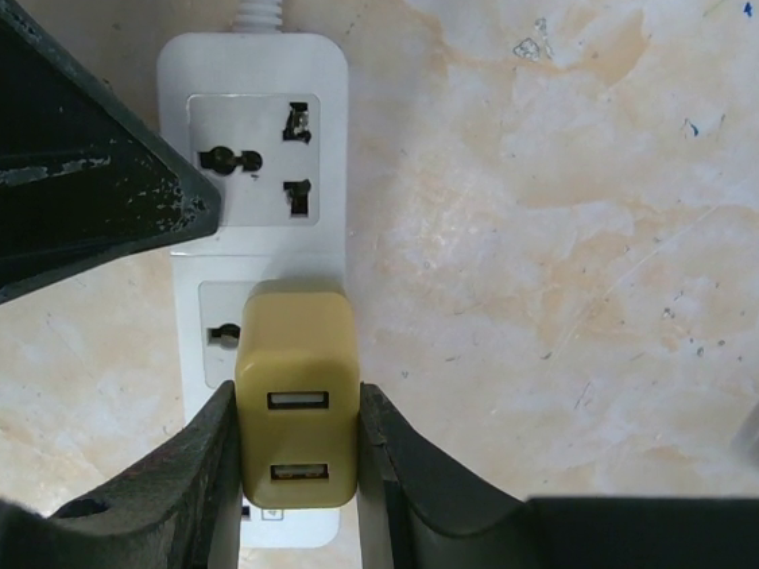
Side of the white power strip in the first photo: left.
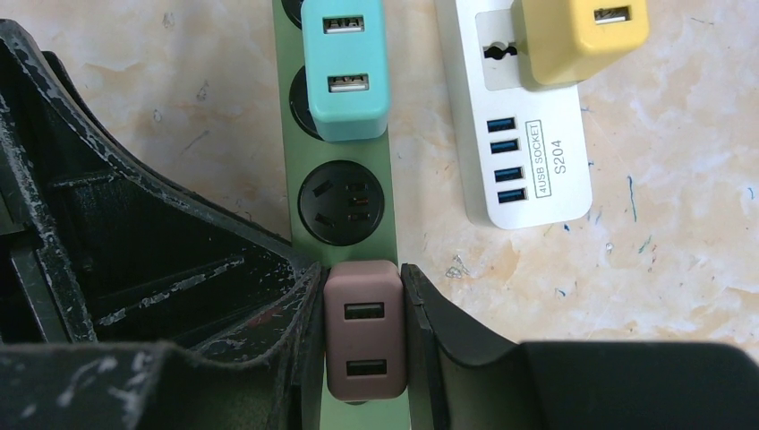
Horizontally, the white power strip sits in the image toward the right.
